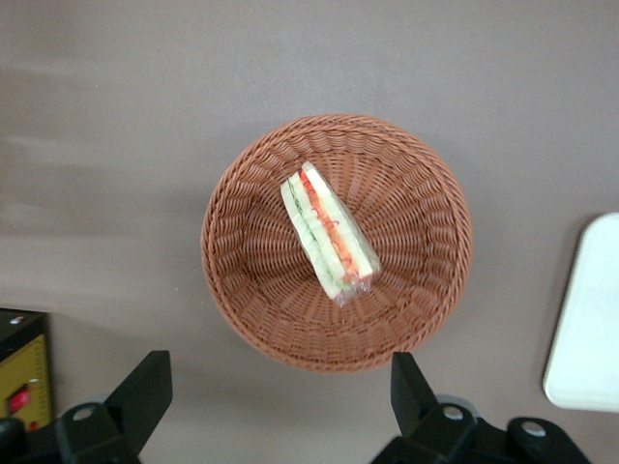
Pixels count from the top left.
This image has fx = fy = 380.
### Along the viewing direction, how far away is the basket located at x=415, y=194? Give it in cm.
Approximately 43.2 centimetres.

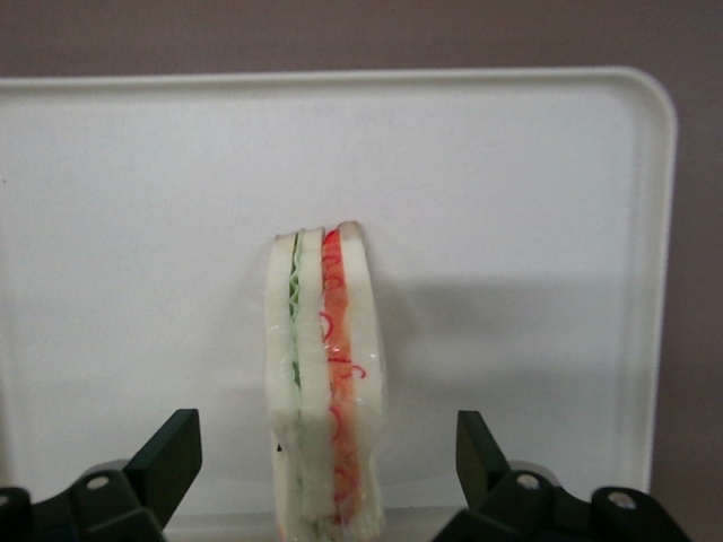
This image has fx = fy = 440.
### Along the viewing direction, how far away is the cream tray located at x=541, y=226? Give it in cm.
Approximately 23.9 centimetres.

